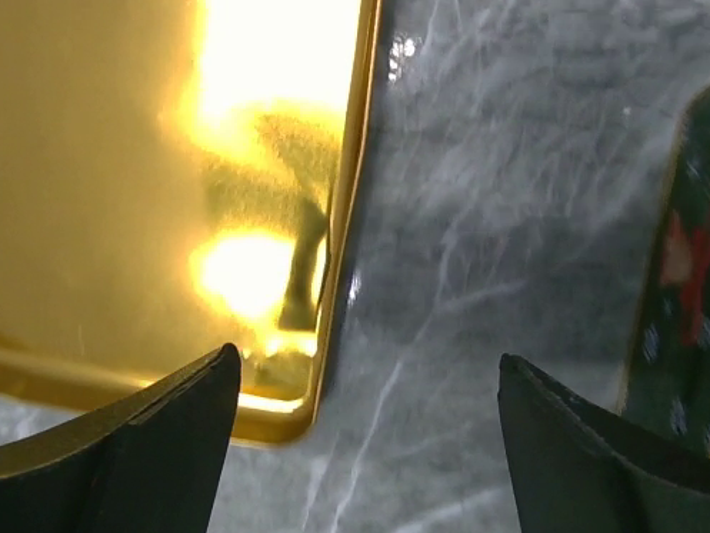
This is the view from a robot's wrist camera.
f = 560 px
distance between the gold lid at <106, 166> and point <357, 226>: 7.9 cm
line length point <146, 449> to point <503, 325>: 11.4 cm
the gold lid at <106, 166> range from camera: 17.7 cm
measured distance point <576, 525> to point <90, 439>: 7.7 cm
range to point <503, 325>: 17.3 cm
